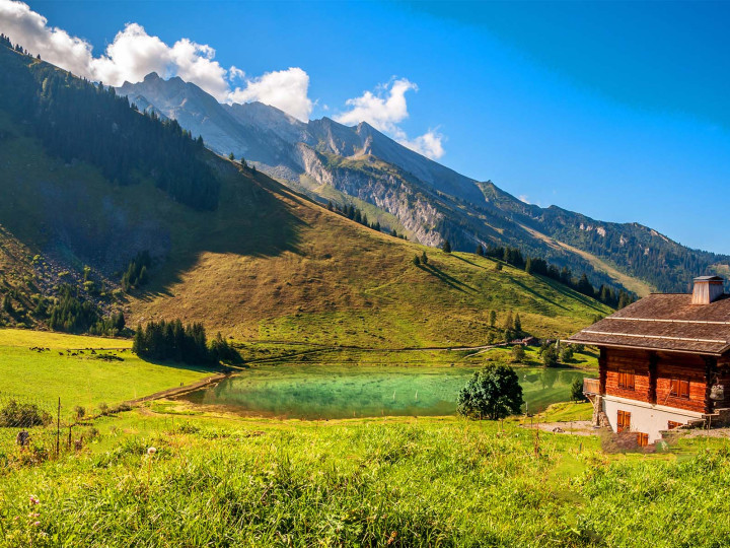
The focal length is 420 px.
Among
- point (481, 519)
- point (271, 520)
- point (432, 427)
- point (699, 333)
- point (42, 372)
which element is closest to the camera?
point (271, 520)

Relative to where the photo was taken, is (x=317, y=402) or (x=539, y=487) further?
(x=317, y=402)

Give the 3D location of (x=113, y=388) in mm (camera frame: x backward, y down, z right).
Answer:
(-67625, 18437, -40726)

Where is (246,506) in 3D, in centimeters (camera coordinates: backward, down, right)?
(-599, 333, -169)

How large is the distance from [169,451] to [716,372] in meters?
31.2

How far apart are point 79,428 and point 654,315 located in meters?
42.4

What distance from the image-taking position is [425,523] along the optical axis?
239 inches

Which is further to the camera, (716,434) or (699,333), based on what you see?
(699,333)

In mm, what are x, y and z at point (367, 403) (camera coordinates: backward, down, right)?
(-70562, 21803, 428)

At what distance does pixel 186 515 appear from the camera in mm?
5453

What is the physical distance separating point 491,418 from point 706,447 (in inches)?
1097

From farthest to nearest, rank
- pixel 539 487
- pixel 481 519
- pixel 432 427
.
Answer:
pixel 432 427 > pixel 539 487 > pixel 481 519

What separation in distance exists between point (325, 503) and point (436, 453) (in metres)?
6.33

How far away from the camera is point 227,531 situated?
5.28 meters

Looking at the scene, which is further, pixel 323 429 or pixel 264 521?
pixel 323 429

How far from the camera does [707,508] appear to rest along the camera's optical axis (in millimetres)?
8797

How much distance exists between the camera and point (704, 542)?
24.9 feet

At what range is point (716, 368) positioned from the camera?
26250 millimetres

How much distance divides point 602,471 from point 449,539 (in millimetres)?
7975

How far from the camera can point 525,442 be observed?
15750mm

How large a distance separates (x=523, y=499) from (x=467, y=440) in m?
4.83

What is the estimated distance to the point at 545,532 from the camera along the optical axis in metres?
7.00

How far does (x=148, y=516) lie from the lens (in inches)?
217
